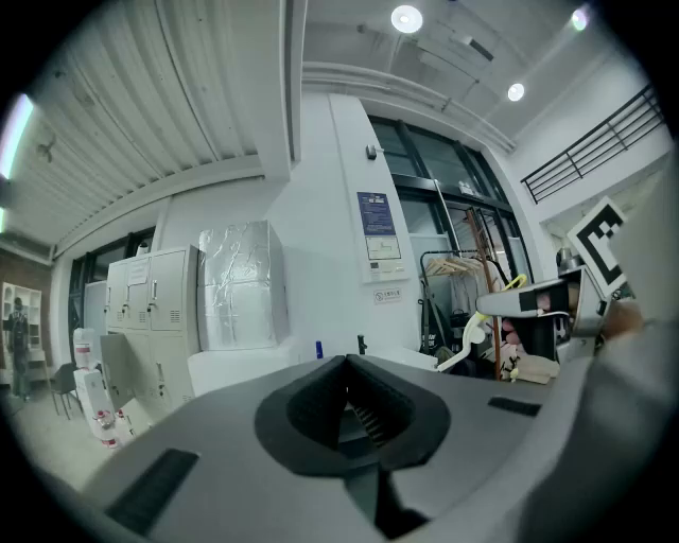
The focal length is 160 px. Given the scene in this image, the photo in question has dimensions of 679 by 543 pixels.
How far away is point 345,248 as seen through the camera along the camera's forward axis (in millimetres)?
1307

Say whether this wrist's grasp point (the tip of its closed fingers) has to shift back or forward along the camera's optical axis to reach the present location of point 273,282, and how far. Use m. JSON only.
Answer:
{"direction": "forward", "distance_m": 0.710}

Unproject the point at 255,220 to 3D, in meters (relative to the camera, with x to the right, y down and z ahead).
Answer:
(-0.739, -0.451, 1.232)

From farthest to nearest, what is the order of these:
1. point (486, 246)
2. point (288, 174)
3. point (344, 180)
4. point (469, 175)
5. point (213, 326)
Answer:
point (469, 175) → point (486, 246) → point (344, 180) → point (288, 174) → point (213, 326)

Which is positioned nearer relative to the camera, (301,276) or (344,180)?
(301,276)

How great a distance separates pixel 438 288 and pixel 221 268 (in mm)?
1969

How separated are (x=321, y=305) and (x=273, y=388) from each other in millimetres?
1131

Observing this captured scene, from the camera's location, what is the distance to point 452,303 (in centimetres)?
158.6

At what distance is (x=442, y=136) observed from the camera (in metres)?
2.78

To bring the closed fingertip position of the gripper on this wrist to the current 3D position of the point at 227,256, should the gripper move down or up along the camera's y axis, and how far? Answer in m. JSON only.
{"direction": "up", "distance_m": 0.144}

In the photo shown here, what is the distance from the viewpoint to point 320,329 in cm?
112.4

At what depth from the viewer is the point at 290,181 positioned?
4.501 ft

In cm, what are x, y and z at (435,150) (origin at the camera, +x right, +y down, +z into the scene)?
(196.8, -259.2, 259.8)

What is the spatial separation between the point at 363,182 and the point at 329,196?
39.3 centimetres

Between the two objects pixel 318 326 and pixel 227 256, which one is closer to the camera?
pixel 227 256

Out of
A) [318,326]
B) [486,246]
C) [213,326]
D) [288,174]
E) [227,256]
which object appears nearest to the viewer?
[213,326]

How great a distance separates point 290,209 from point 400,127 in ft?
10.40

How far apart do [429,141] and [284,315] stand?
4227mm

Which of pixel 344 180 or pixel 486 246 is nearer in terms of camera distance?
pixel 344 180

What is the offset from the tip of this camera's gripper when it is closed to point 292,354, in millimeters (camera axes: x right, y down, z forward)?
(-258, 360, 627)

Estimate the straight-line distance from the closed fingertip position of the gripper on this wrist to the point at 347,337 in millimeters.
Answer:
1121

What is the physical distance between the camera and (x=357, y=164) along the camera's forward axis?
5.020 ft

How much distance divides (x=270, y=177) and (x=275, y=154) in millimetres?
280

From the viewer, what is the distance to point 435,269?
4.447 feet

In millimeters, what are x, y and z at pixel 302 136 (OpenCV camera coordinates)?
(-469, -1645, 1553)

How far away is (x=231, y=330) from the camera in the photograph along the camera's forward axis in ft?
2.25

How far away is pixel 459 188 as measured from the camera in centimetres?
220.0
